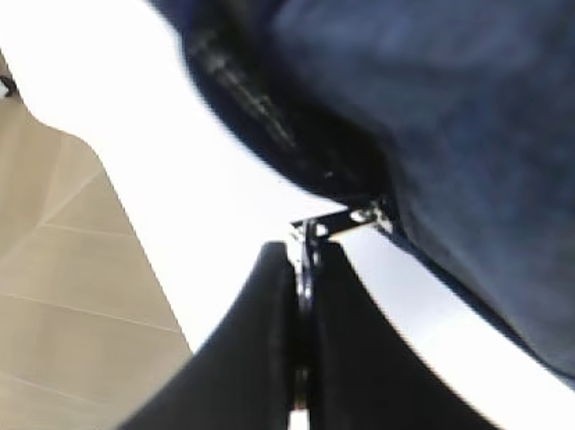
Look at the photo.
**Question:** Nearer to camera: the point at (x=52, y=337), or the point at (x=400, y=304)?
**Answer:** the point at (x=400, y=304)

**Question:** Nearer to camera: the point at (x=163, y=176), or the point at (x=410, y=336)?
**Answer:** the point at (x=410, y=336)

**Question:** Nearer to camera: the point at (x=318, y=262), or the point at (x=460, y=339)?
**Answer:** the point at (x=318, y=262)

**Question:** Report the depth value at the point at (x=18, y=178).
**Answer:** 163 cm

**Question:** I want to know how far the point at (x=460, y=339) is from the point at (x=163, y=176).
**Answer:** 16 cm

